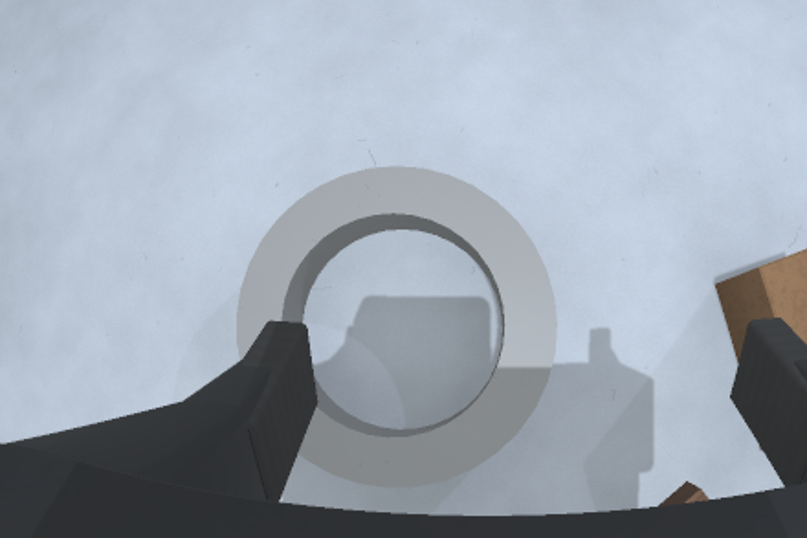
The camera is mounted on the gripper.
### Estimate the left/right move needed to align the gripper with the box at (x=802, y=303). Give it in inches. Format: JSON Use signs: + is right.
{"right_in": 3.9}

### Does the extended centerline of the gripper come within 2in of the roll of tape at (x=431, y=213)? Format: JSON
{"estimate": true}

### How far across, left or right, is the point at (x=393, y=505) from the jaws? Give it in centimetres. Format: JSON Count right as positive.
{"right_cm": -3.9}

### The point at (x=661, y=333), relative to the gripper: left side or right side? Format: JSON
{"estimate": "right"}

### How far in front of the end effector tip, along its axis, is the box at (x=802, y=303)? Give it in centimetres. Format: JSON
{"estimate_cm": 7.2}

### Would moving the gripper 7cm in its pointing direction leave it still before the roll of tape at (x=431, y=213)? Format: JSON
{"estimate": true}

